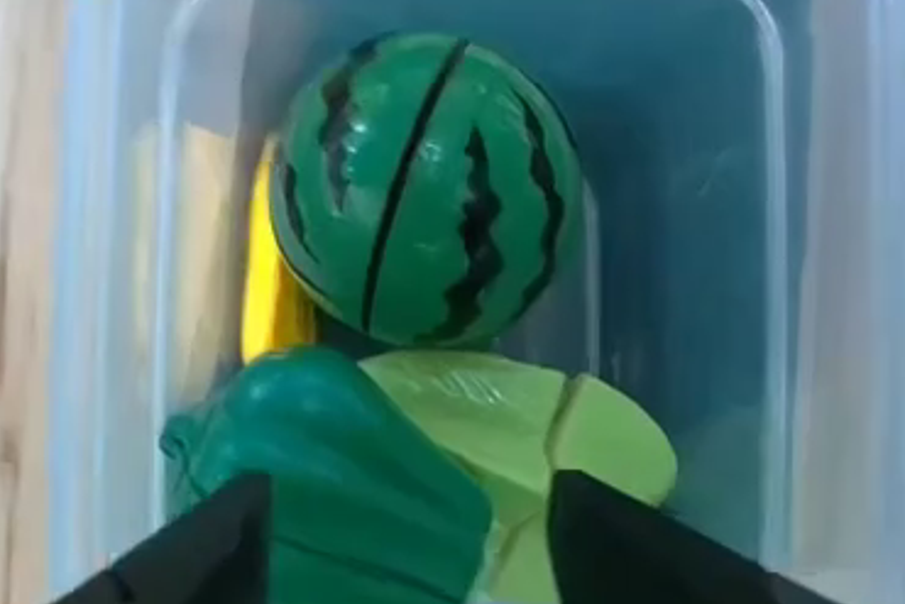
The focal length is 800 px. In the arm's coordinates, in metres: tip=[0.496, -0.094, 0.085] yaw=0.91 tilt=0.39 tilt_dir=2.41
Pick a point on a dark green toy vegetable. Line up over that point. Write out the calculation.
Dark green toy vegetable: pixel (336, 502)
Where the gripper would land: (415, 500)
Offset right in the picture ≈ -0.013 m
Offset up in the picture ≈ 0.000 m
Picture right, in the arm's axes = (cos(yaw), sin(yaw)) = (cos(0.91), sin(0.91)) = (0.614, 0.790)
Picture up, in the arm's axes = (-sin(yaw), cos(yaw)) = (-0.790, 0.614)
Move = offset right × picture right + offset up × picture up = -0.013 × (0.614, 0.790) + 0.000 × (-0.790, 0.614) = (-0.008, -0.010) m
Target = tip + move = (0.496, -0.094) + (-0.008, -0.010) = (0.488, -0.104) m
Length of the move = √((-0.008)² + (-0.010)²) = 0.013 m
Lined up before moving (within 0.02 m)? 0.013 < 0.02, so yes
